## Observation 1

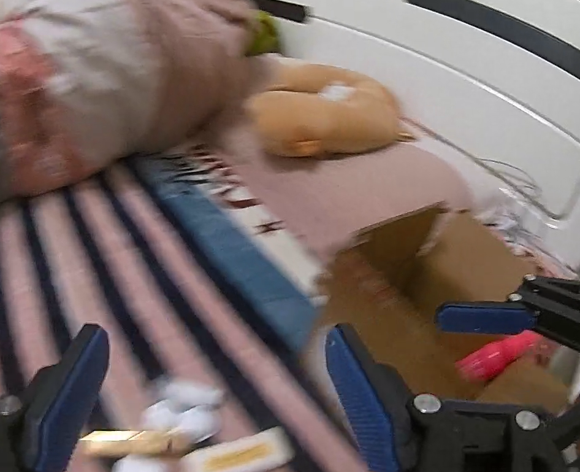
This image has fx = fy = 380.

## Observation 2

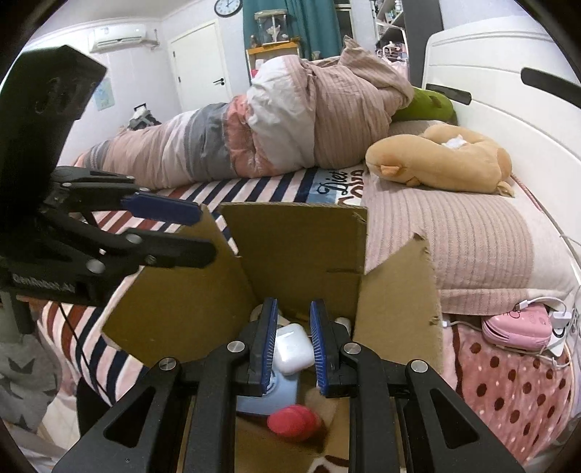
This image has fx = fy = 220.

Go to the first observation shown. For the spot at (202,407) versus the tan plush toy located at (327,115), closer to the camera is the spot at (202,407).
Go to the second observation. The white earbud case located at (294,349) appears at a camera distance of 20.6 centimetres.
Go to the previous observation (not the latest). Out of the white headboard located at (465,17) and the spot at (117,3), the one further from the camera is the white headboard located at (465,17).
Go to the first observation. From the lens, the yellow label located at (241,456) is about 27.6 centimetres away.
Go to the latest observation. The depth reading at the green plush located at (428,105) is 51.4 centimetres.
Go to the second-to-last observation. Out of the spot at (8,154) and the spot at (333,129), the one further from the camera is the spot at (333,129).
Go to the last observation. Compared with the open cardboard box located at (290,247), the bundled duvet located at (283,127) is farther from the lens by 29.2 centimetres.
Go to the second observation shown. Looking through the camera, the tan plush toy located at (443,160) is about 30.4 centimetres away.
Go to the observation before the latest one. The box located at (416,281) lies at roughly 39.9 centimetres from the camera.
